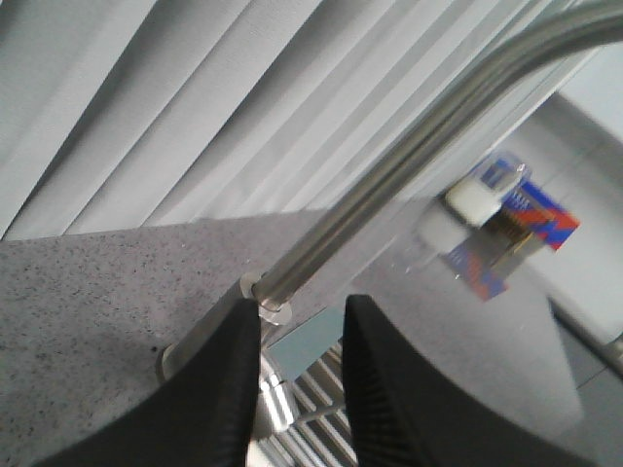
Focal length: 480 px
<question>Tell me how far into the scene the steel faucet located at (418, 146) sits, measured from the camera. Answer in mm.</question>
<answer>That's 261 mm.</answer>
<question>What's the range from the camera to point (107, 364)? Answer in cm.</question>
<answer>Somewhere near 30.7 cm.</answer>
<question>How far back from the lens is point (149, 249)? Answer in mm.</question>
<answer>Point (149, 249) sits about 428 mm away.</answer>
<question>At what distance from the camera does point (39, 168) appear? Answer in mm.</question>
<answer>Its depth is about 302 mm.</answer>
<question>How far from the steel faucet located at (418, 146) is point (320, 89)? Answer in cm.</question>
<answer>Roughly 24.5 cm.</answer>
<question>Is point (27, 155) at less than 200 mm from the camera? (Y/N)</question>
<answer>N</answer>
